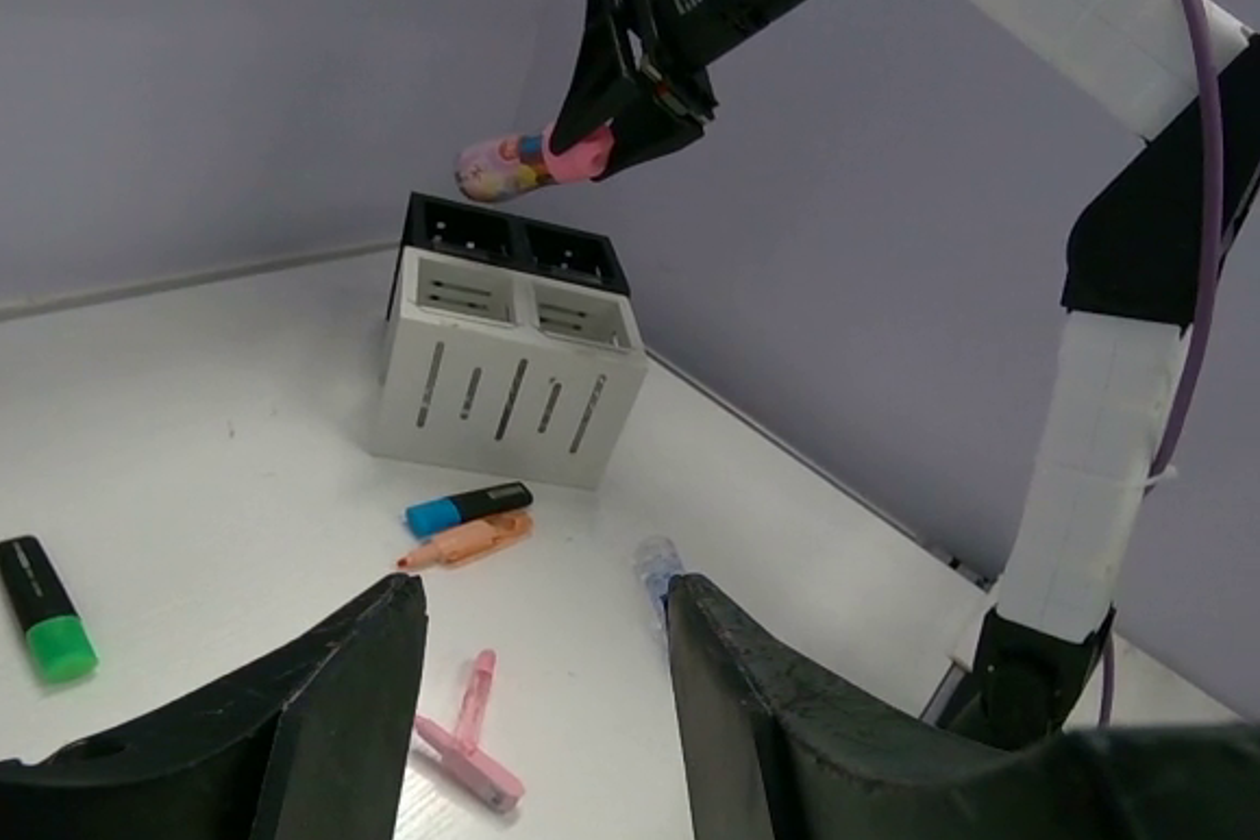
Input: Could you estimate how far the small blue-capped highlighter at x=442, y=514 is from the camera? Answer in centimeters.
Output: 61.5 centimeters.
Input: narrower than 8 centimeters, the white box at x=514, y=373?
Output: No.
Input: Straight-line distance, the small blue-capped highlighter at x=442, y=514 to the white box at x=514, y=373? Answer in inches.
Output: 4.5 inches.
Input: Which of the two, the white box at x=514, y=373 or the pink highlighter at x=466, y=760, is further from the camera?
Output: The white box.
